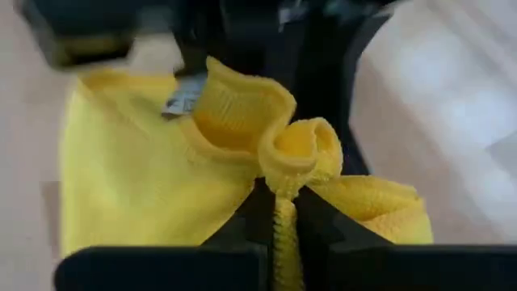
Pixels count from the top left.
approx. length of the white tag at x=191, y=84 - 2.0 cm
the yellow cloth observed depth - 11.4 cm
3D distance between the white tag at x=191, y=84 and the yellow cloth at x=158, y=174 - 4.2 cm
